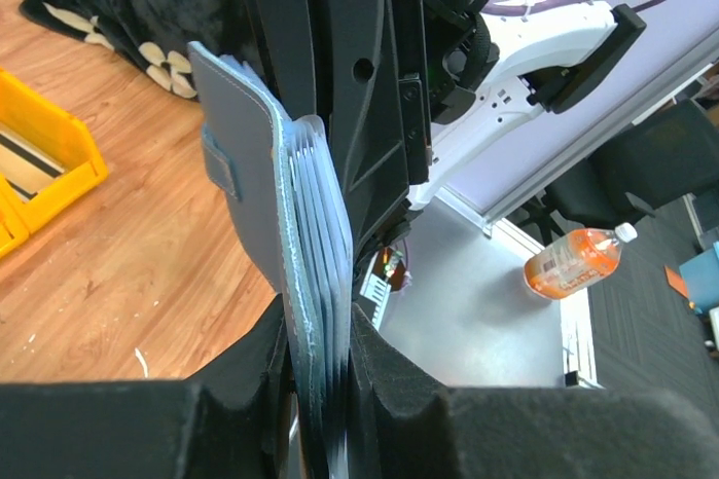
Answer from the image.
Question: Suppose someone pokes the orange bottle at pixel (x=578, y=259) so it slides right in the picture; does it go toward the centre or away from the centre of the frame?
Answer: away from the centre

Question: Which border of the frame, left or right, lies furthest from the orange bottle at pixel (x=578, y=259)?
Answer: left

